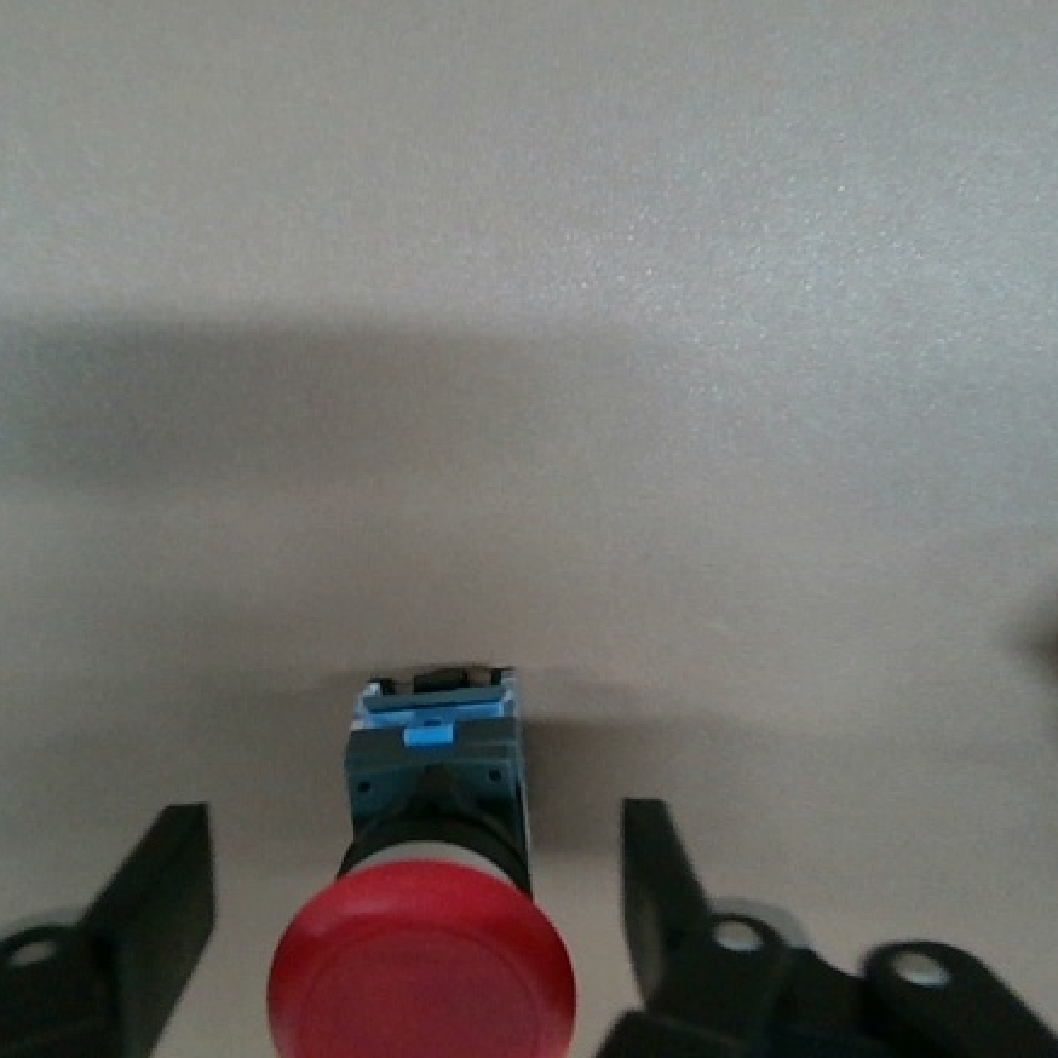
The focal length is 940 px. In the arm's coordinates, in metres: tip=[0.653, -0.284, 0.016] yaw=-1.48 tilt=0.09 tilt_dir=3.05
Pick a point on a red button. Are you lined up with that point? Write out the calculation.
Red button: pixel (427, 984)
Where the gripper would land: (418, 842)
Gap right in the image ≈ 0.006 m
Gap up in the image ≈ 0.010 m (as if seen from straight overhead; perspective puts the point's pixel below the landing spot)
Image right, in the arm's axes = (cos(yaw), sin(yaw)) = (cos(-1.48), sin(-1.48)) = (0.091, -0.996)
Image up, in the arm's axes = (-sin(yaw), cos(yaw)) = (0.996, 0.091)
Move = gap right * image right + gap up * image up = 0.006 * (0.091, -0.996) + 0.010 * (0.996, 0.091) = (0.011, -0.005) m
Target = tip + move = (0.653, -0.284) + (0.011, -0.005) = (0.664, -0.289) m
Length of the move = sqrt(0.011^2 + (-0.005)^2) = 0.012 m
Lined up (within 0.02 m)? 0.012 < 0.02, so yes
